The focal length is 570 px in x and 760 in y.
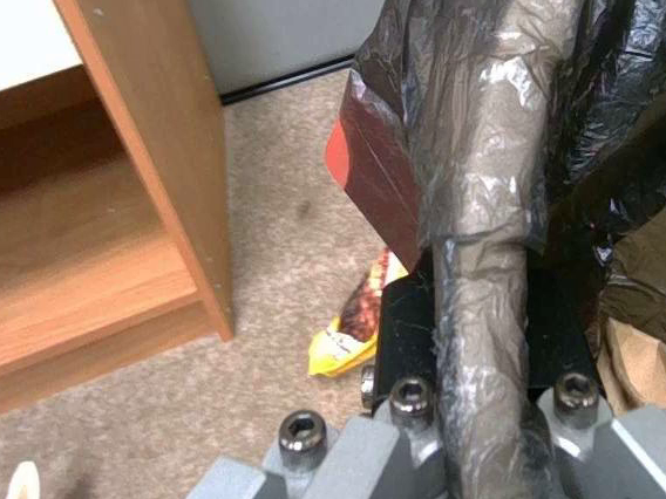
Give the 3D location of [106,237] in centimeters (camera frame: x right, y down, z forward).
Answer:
(-23.4, -1.1, 63.9)

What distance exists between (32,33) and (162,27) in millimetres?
202

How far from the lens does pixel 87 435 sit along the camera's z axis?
59.9 cm

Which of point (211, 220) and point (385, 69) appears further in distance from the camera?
point (211, 220)

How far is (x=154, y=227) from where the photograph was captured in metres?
0.631

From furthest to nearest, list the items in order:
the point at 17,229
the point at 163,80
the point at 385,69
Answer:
the point at 17,229 > the point at 163,80 > the point at 385,69

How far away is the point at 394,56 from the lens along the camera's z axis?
156 millimetres

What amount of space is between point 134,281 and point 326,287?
189 millimetres

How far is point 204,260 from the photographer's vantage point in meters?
0.571

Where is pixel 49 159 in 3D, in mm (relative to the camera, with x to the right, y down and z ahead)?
(-331, -81, 730)

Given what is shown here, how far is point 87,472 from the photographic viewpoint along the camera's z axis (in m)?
0.577

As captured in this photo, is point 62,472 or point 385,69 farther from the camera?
point 62,472

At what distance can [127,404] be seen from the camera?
0.605m

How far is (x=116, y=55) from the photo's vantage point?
18.07 inches

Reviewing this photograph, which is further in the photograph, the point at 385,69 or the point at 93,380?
the point at 93,380

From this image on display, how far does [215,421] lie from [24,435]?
19.7 cm

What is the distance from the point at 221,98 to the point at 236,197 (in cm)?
14.9

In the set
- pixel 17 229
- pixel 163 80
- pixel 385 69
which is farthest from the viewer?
pixel 17 229

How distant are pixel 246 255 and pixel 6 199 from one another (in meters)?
0.278

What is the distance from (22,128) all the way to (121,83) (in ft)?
1.296

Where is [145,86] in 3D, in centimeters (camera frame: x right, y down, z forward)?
(-15.6, -10.5, 51.0)

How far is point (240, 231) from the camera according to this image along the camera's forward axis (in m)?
0.696

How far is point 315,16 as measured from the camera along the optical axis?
2.523ft
